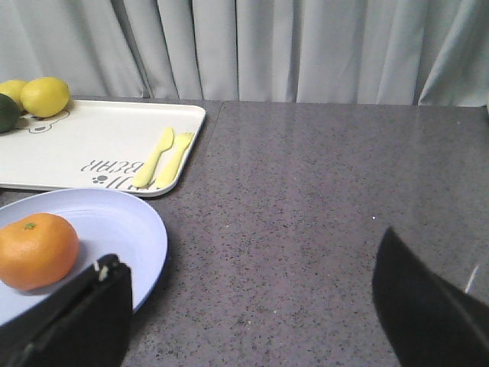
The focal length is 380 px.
How far must you still advance to be level with the pale yellow spoon-like utensil at x=143, y=176? No need to be exact.
about 38 centimeters
Which way should I jog the tool to line it up with the pale yellow spoon-like utensil at x=143, y=176, left or right?
left
